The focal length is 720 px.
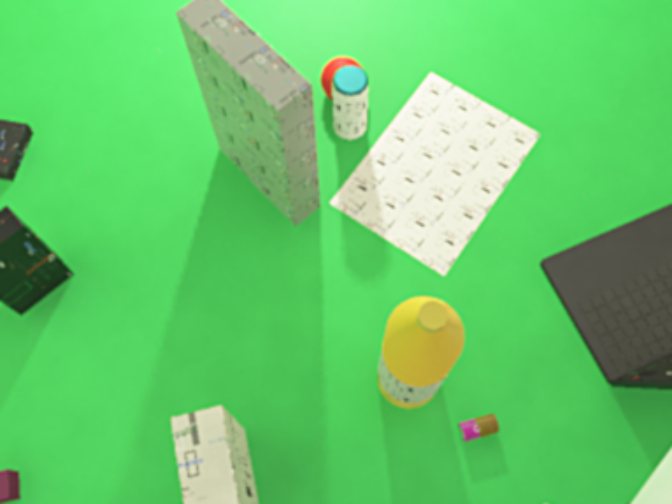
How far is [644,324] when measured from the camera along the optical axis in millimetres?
1033

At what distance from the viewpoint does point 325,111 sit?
1182mm

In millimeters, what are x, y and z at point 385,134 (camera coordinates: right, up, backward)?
(81, 192, -1165)

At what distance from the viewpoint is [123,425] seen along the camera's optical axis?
3.289ft

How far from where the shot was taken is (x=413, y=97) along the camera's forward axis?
1.19 m

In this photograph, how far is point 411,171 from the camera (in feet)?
3.74

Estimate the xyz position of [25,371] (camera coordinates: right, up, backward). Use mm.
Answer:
(-440, -169, -1031)

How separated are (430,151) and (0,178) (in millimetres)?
682

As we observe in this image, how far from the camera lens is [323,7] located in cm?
125.9

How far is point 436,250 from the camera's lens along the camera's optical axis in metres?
1.09

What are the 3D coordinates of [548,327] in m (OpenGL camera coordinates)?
(0.310, -0.109, -1.046)

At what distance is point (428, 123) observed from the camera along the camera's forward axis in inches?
46.11

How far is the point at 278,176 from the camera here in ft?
3.24
